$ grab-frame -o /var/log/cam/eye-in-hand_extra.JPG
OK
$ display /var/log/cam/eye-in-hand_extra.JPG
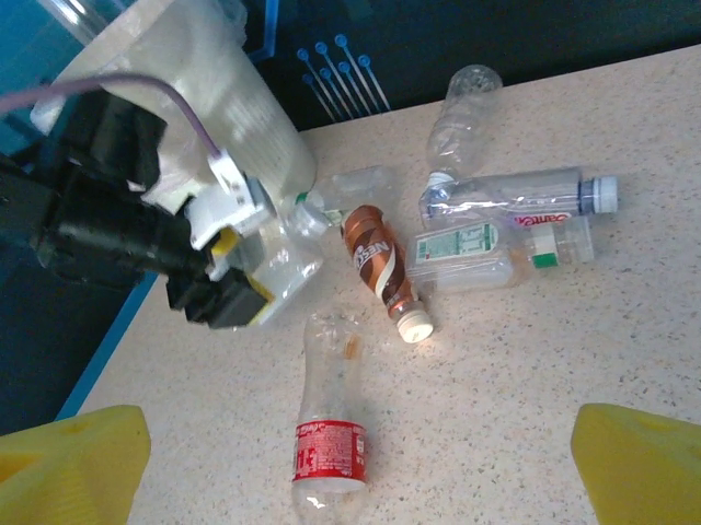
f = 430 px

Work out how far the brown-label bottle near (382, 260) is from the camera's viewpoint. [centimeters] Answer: The brown-label bottle near (382, 260) has a depth from the camera of 44.0 centimeters.
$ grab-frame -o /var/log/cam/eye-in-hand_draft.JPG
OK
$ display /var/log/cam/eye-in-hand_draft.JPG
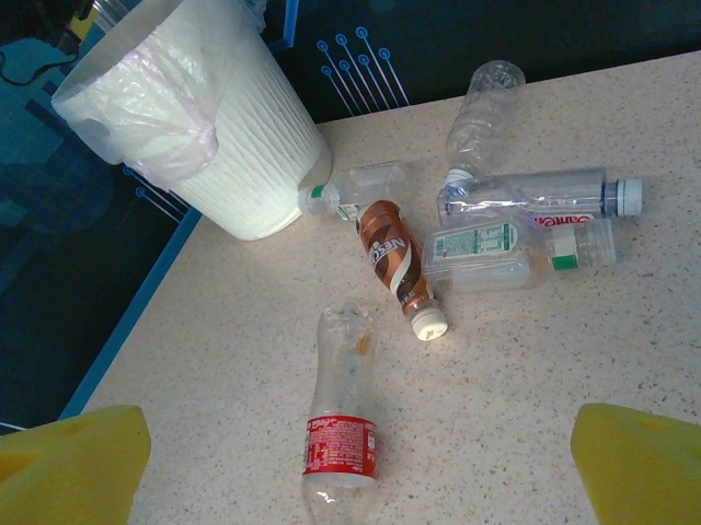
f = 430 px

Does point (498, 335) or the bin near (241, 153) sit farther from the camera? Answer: For point (498, 335) versus the bin near (241, 153), the deeper object is the bin near (241, 153).
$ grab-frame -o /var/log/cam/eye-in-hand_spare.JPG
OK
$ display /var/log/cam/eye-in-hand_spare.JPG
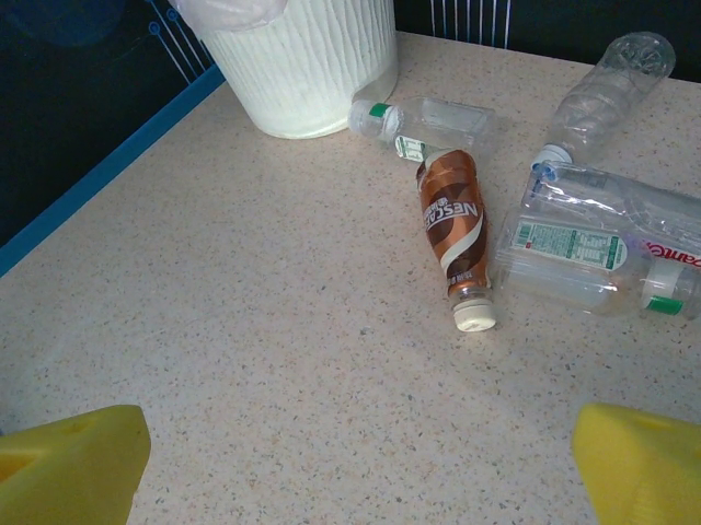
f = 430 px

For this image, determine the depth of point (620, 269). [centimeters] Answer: Point (620, 269) is at a depth of 30.1 centimeters.
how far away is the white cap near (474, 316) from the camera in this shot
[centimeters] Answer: The scene depth at the white cap near (474, 316) is 33.8 centimeters.
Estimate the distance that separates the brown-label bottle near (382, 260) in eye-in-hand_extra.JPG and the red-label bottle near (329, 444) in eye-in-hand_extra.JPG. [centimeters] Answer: A straight line from the brown-label bottle near (382, 260) in eye-in-hand_extra.JPG to the red-label bottle near (329, 444) in eye-in-hand_extra.JPG would be 18.3 centimeters long.
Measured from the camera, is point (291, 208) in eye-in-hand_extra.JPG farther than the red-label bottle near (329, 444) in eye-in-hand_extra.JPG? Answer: Yep
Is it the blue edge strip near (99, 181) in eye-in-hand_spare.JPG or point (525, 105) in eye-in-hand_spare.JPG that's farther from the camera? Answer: Comparing the blue edge strip near (99, 181) in eye-in-hand_spare.JPG with point (525, 105) in eye-in-hand_spare.JPG, the object at greater depth is the blue edge strip near (99, 181) in eye-in-hand_spare.JPG.
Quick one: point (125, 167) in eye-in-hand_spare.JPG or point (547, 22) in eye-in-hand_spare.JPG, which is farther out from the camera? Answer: Between point (547, 22) in eye-in-hand_spare.JPG and point (125, 167) in eye-in-hand_spare.JPG, the more distant from the lens is point (125, 167) in eye-in-hand_spare.JPG.
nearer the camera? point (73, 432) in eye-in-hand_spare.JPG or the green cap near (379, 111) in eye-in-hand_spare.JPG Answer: Point (73, 432) in eye-in-hand_spare.JPG and the green cap near (379, 111) in eye-in-hand_spare.JPG differ in depth, and the closer of them is point (73, 432) in eye-in-hand_spare.JPG.
